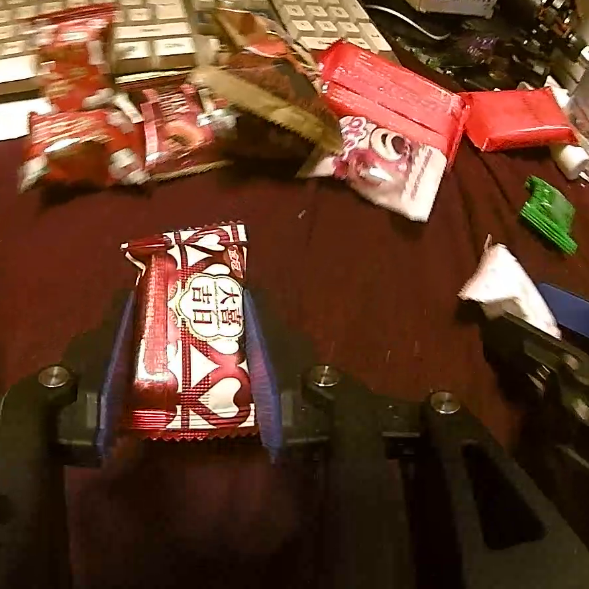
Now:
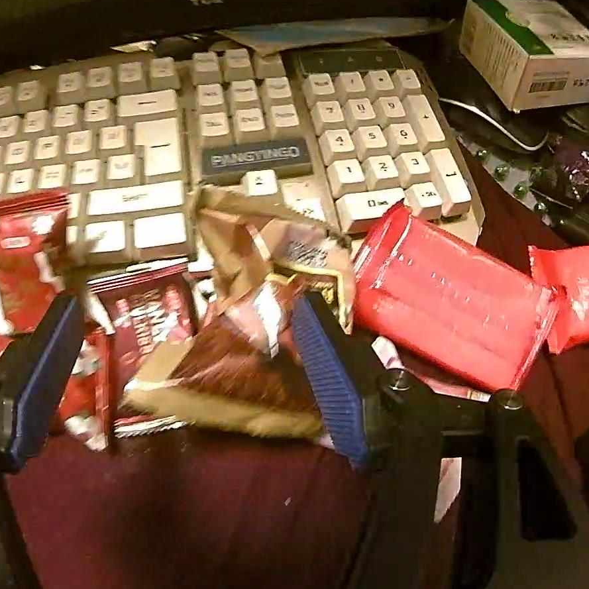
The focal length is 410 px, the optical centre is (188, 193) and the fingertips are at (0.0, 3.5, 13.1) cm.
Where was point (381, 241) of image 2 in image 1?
[331, 59]
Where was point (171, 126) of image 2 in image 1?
out of view
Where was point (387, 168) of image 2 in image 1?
[329, 26]
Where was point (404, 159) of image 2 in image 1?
[341, 24]
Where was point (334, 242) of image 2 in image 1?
[301, 48]
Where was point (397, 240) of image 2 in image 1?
[343, 56]
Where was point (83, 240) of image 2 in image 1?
[115, 52]
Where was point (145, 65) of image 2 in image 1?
out of view
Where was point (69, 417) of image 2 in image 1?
[116, 152]
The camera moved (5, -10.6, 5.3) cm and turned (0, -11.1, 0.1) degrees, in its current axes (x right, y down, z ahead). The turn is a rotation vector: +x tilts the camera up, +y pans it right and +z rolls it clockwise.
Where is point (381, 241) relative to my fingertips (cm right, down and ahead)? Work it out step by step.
In image 1: (331, 59)
Lens distortion: too large to triangulate
Depth ≈ 16.0 cm
Right of the camera ≈ 8.2 cm
Down from the camera ≈ 2.0 cm
Offset = (right, down, depth) - fingertips = (8.2, 2.0, 16.0) - (0.0, 3.5, 13.1) = (8.2, -1.5, 2.9) cm
Between the fingers? no
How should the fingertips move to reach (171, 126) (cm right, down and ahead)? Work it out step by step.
In image 1: out of view, so can't triangulate
Depth ≈ 21.0 cm
Right of the camera = (x - centre x) * depth / focal length = (171 - 188) * 21.0 / 410 = -0.9 cm
Down from the camera = (y - centre y) * depth / focal length = (126 - 193) * 21.0 / 410 = -3.4 cm
Offset = (right, down, depth) - fingertips = (-0.9, -3.4, 21.0) - (0.0, 3.5, 13.1) = (-0.9, -6.9, 7.9) cm
Between the fingers? no
